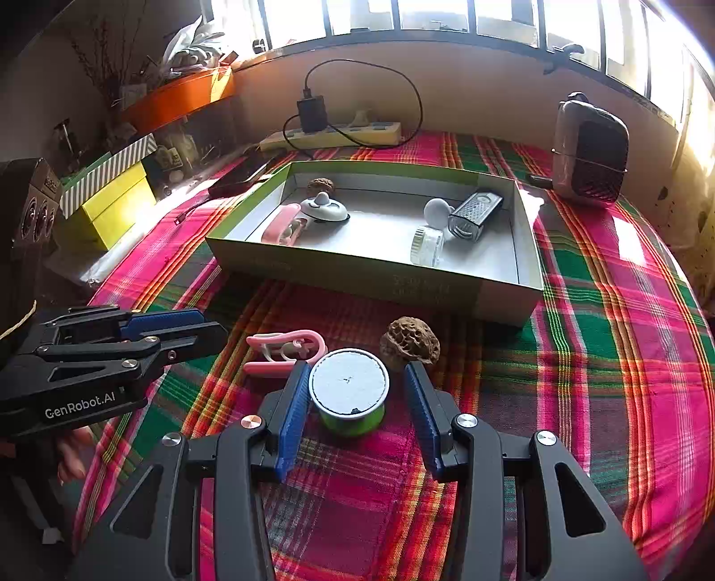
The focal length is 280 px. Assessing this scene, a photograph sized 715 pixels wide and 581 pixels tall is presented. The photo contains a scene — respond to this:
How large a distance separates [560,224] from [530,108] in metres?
0.332

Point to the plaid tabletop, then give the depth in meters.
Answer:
(581, 358), 0.130 meters

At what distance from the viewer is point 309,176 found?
28.6cm

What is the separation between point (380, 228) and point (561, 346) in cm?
17.0

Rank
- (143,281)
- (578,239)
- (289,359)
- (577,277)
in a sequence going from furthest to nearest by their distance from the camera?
1. (143,281)
2. (578,239)
3. (577,277)
4. (289,359)

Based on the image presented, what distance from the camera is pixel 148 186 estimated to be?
371 mm

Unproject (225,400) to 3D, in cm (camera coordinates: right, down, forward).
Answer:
(-7.8, 6.0, 14.2)

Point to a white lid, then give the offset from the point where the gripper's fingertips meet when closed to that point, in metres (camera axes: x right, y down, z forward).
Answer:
(325, 212), offset (-0.027, -0.111, 0.096)

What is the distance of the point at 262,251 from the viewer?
18.3 centimetres

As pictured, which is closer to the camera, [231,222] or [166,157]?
[231,222]

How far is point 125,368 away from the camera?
73 millimetres

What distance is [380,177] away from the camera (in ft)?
0.860

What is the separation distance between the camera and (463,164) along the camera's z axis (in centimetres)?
33.0

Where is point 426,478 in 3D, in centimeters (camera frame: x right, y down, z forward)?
(3.2, 8.4, 10.6)

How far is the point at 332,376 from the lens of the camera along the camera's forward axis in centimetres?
11.6

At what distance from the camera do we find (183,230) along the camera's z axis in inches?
11.41

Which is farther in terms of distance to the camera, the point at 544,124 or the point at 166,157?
the point at 166,157

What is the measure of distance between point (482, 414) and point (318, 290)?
132 millimetres

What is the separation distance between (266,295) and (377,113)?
18.58 inches
